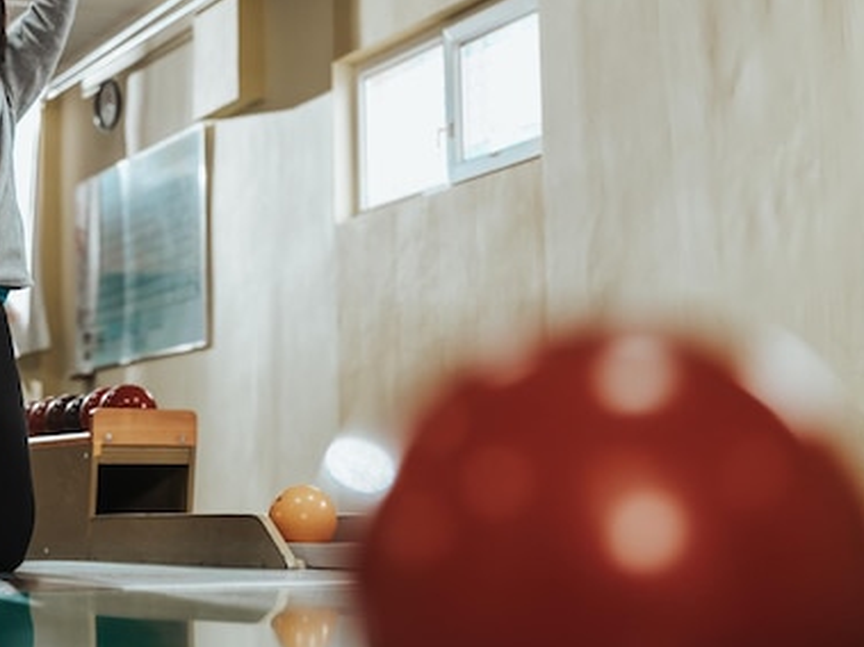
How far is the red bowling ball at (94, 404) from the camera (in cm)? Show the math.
Edge pixels: (105, 387), (83, 430)
True size: about 14.8 cm
Apparent size = sqrt((105 - 83)^2 + (430 - 387)^2) = 48 px
Focal length: about 1790 px
Depth = focal length * true size / apparent size = 1790 * 14.8 / 48 = 551.9 cm
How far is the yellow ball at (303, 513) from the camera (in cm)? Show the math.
Edge pixels: (268, 514), (338, 514)
True size: about 17.8 cm
Apparent size = 338 - 268 = 70 px
Depth = focal length * true size / apparent size = 1790 * 17.8 / 70 = 455.2 cm
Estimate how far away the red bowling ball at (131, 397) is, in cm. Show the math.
Edge pixels: (101, 399), (156, 400)
True size: about 16.6 cm
Apparent size = sqrt((156 - 101)^2 + (400 - 399)^2) = 55 px
Depth = focal length * true size / apparent size = 1790 * 16.6 / 55 = 540.3 cm
